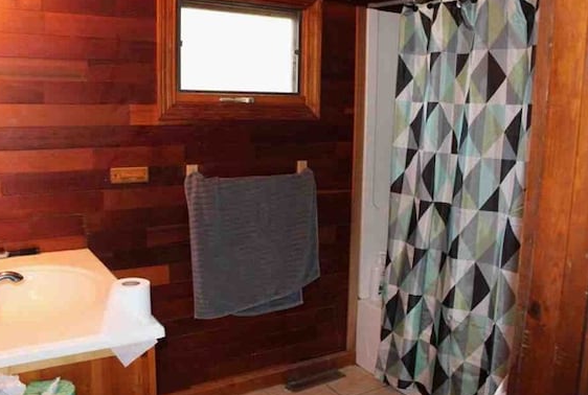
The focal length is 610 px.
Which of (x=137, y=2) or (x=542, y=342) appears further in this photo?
(x=137, y=2)

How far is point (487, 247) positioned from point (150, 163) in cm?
146

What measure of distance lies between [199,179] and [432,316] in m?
1.27

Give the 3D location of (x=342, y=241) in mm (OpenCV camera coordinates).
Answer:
(250, 228, 3133)

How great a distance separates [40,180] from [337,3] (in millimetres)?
1553

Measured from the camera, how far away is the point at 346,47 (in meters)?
2.95

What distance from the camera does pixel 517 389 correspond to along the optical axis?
878 mm

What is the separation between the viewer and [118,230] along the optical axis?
8.35 ft

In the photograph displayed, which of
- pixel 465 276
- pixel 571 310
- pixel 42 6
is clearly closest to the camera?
pixel 571 310

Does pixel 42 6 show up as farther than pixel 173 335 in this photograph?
No

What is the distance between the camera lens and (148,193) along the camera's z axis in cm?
259

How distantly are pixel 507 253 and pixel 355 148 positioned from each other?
3.06ft

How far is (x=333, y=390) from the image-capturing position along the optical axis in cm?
300

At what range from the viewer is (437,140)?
9.07 ft

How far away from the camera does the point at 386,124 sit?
3132mm

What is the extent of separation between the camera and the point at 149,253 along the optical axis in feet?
8.64

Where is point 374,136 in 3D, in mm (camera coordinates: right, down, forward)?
(407, -311, 3101)

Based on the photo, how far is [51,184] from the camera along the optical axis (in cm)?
238

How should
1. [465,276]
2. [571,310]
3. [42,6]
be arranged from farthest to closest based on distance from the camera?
1. [465,276]
2. [42,6]
3. [571,310]

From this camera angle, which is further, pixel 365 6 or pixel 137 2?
pixel 365 6

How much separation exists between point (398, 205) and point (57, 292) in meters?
1.62

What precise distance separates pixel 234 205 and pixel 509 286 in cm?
121

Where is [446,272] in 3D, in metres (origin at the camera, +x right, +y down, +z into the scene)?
(0.69, 0.34, 2.77)
